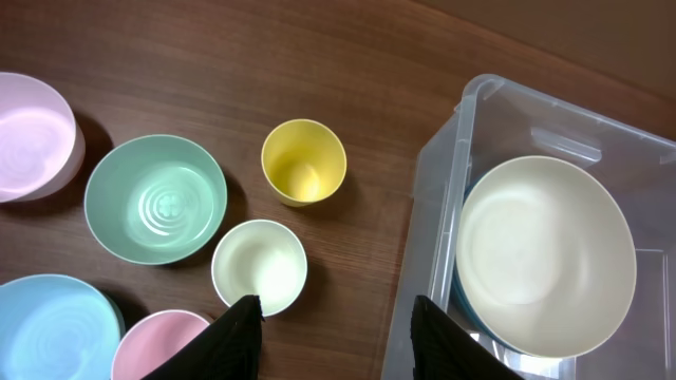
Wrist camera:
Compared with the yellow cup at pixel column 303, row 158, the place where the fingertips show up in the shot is lower.
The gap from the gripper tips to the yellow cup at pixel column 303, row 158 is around 0.298 m.
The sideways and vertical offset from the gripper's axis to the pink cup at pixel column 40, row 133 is 0.303 m left and 0.027 m down.
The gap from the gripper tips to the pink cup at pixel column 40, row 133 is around 0.402 m.
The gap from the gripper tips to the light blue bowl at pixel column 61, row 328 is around 0.344 m.
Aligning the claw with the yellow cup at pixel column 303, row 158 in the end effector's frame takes 0.040 m left and 0.064 m down.
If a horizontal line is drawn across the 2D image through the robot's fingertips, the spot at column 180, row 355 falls below it.
